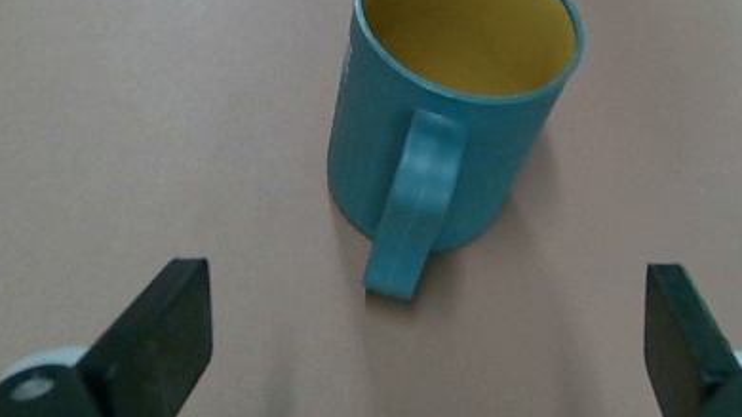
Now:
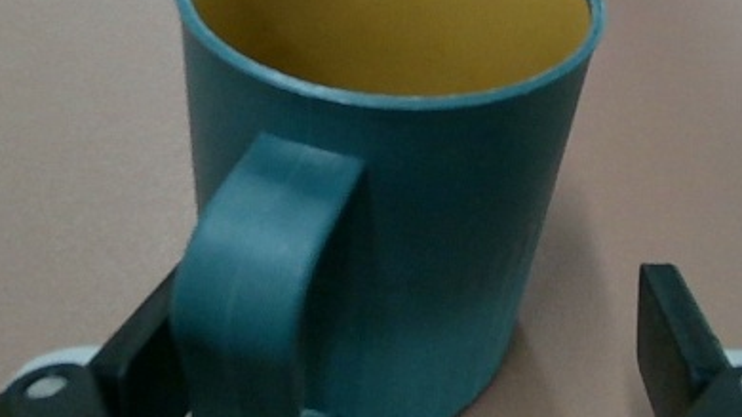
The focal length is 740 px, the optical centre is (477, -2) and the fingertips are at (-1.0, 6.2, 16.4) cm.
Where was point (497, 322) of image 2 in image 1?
[501, 193]
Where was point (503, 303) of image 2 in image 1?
[511, 183]
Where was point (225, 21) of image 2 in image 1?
[378, 29]
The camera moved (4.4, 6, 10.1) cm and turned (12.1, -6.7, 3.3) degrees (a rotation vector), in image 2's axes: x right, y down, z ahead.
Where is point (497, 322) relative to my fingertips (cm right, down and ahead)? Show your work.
Same point in image 1: (501, 193)
Lens distortion: small
With the camera's turn undone = (501, 193) rotated by (-12.1, 6.7, -3.3) degrees = (612, 372)
Disparity in x = 612 − 497 = 115 px
Pixels from centre = 612 − 477 = 135 px
Depth = (focal length × move right − pixels from centre × move ahead) ÷ disparity = (740 × 4.4 − 135 × 10.1) ÷ 115 = (3256 − 1363.5) ÷ 115 = 1892.5 ÷ 115 = 16.5 cm
Right of the camera = (x − centre x) × depth ÷ focal length = (497 − 477) × 16.5 ÷ 740 = 0.4 cm
Down from the camera = (y − centre y) × depth ÷ focal length = (322 − (-2)) × 16.5 ÷ 740 = 7.2 cm
Offset = (right, down, depth) − fingertips = (0.4, 7.2, 16.5) − (-1.0, 6.2, 16.4) = (1.4, 1.0, 0.1) cm
Would the fingertips close on that exact spot? maybe
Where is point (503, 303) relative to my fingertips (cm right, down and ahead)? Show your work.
Same point in image 1: (511, 183)
Lens distortion: small
With the camera's turn undone = (511, 183) rotated by (-12.1, 6.7, -3.3) degrees = (622, 360)
Disparity in x = 622 − 503 = 119 px
Pixels from centre = 622 − 477 = 145 px
Depth = (focal length × move right − pixels from centre × move ahead) ÷ disparity = (740 × 4.4 − 145 × 10.1) ÷ 119 = (3256 − 1464.5) ÷ 119 = 1791.5 ÷ 119 = 15.1 cm
Right of the camera = (x − centre x) × depth ÷ focal length = (503 − 477) × 15.1 ÷ 740 = 0.5 cm
Down from the camera = (y − centre y) × depth ÷ focal length = (303 − (-2)) × 15.1 ÷ 740 = 6.2 cm
Offset = (right, down, depth) − fingertips = (0.5, 6.2, 15.1) − (-1.0, 6.2, 16.4) = (1.5, 0.0, -1.3) cm
Would the fingertips close on that exact spot? yes
